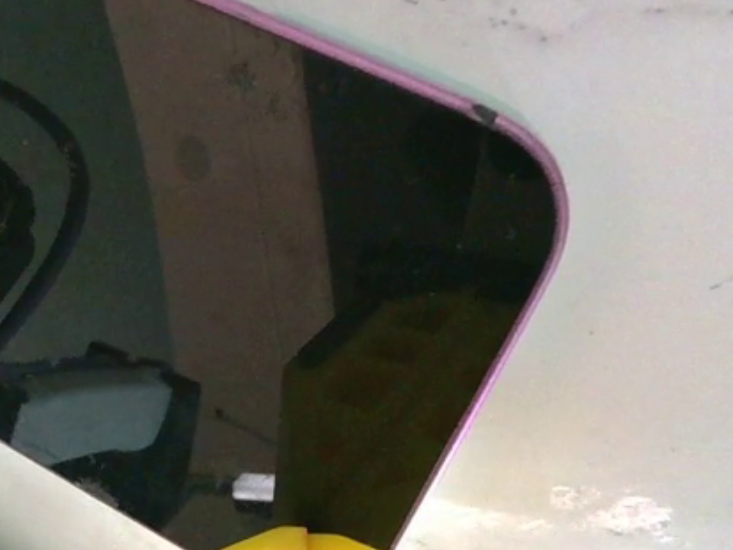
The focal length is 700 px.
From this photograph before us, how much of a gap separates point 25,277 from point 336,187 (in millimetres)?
50

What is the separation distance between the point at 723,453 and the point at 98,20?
10.0cm

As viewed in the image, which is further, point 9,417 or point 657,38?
point 9,417

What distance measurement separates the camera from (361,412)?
3.78 inches

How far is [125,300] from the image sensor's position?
0.100 metres

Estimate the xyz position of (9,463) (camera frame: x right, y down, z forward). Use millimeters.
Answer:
(-64, 34, 119)

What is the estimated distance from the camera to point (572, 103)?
0.291 ft

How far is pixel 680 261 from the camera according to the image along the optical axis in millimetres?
91

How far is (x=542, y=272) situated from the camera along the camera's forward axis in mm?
91

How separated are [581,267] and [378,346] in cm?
2.8

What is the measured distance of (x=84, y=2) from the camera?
0.089 metres

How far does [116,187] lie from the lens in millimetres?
95

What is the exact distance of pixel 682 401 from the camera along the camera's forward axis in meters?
0.095

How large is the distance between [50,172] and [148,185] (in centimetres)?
1.5

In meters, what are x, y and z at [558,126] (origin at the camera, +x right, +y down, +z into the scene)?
(0.024, -0.018, 0.089)

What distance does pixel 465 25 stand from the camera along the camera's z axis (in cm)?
8.9

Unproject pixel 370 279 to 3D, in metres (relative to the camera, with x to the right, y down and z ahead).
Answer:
(0.000, 0.001, 0.092)

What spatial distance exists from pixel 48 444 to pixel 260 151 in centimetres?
6.0

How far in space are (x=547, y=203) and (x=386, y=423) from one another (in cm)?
3.6
